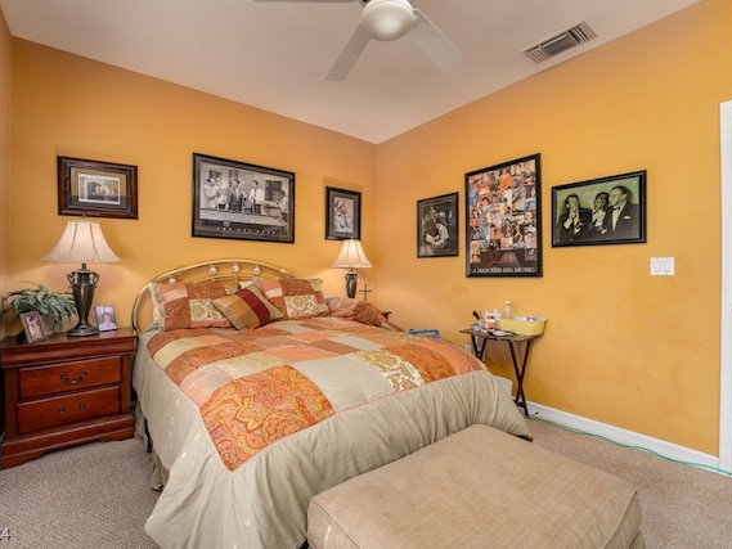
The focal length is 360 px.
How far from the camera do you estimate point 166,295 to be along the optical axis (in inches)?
102

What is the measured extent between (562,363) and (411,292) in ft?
5.57

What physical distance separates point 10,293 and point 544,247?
3.81 metres

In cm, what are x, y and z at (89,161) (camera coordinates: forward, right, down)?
(266, -215, -88)

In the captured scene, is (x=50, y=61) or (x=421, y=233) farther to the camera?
(x=421, y=233)

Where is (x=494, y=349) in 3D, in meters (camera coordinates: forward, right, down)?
(3.33, 1.17, 0.68)

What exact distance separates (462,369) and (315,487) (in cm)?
98

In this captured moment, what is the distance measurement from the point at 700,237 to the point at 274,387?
8.65 ft

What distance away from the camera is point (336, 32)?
8.01ft

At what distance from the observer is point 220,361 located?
1.64 metres

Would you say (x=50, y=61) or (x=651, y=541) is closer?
(x=651, y=541)

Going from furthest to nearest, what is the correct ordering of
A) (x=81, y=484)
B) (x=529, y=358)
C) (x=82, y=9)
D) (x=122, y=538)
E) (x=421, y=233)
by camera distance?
(x=421, y=233) → (x=529, y=358) → (x=82, y=9) → (x=81, y=484) → (x=122, y=538)

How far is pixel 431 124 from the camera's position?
3.90 m

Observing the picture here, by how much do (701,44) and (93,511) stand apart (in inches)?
167

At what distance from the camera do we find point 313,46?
2.59 m

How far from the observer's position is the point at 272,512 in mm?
1099

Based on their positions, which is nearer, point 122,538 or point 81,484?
point 122,538

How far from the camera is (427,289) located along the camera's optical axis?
392cm

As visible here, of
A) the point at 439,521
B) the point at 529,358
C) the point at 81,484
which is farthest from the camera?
the point at 529,358

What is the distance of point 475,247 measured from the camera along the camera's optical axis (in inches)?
135

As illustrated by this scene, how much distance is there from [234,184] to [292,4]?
166cm

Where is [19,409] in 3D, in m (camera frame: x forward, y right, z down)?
(2.00, -2.05, 0.80)

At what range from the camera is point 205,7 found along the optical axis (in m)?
2.18
